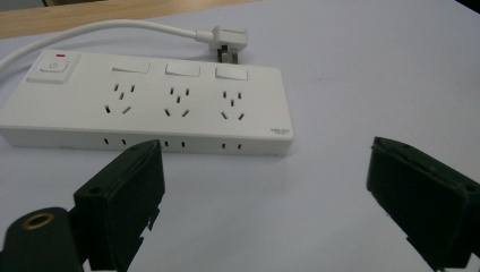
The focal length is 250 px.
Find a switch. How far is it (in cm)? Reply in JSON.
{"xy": [229, 73], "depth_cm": 22.5}
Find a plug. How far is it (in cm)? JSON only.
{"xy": [226, 42], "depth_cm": 24.9}
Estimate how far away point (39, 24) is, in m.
0.305
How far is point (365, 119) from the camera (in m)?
0.252
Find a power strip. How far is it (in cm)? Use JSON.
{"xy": [92, 101], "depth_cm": 18.7}
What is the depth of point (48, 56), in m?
0.206
